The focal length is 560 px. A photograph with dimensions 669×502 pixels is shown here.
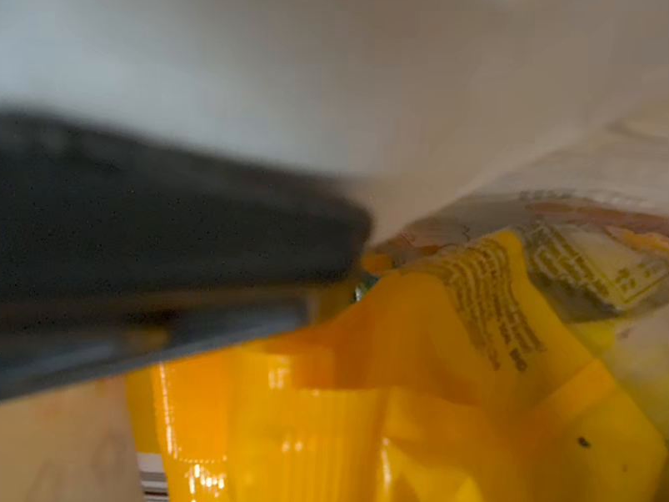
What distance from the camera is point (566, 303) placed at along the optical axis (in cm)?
11.0

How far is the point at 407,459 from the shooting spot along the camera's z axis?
7.5cm

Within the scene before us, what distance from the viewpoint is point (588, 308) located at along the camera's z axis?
0.111m

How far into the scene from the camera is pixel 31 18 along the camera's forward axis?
0.055 meters

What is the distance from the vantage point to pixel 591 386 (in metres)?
0.099

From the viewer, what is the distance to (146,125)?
57 mm
